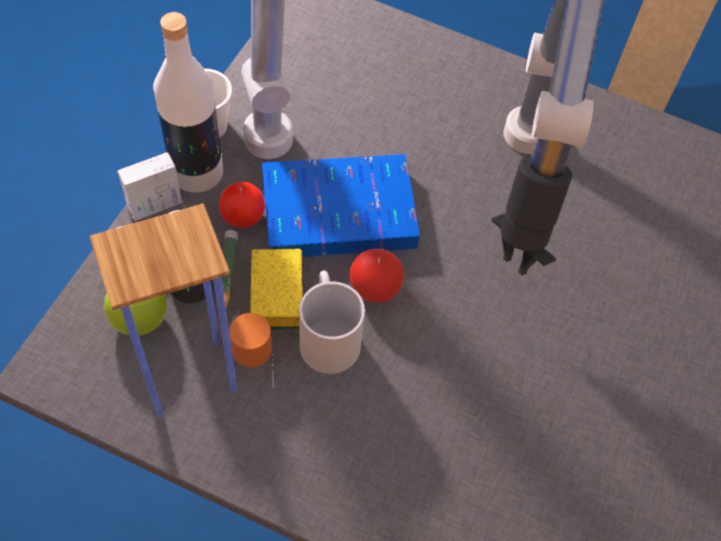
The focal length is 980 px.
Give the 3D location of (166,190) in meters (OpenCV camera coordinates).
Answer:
(-0.269, -0.111, 1.367)

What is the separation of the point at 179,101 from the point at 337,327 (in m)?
0.358

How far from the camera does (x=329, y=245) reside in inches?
53.35

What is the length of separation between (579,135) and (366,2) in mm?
642

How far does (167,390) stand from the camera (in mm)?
1262

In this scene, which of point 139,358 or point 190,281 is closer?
point 190,281

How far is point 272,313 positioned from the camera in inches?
50.55

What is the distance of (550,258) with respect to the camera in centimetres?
122.8

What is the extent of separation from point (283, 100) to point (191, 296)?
0.300 m

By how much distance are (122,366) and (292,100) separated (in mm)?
499

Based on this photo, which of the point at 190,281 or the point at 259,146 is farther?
the point at 259,146

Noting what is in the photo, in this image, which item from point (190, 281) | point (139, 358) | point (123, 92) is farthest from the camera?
point (123, 92)

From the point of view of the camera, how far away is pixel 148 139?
2.613m

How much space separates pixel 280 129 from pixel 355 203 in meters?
0.165

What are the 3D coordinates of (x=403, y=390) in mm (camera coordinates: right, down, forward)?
(56, 157, 1278)

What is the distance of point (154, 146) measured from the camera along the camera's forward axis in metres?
2.603

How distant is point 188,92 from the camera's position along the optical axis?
124.9 cm

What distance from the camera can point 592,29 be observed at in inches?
42.98

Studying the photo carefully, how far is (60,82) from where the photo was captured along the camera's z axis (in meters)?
2.696

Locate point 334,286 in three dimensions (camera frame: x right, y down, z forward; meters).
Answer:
(-0.033, 0.020, 1.242)

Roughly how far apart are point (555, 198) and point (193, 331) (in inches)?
19.87

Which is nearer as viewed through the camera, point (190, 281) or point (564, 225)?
point (190, 281)

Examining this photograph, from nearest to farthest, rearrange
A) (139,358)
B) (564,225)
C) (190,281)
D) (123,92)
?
(190,281)
(139,358)
(564,225)
(123,92)
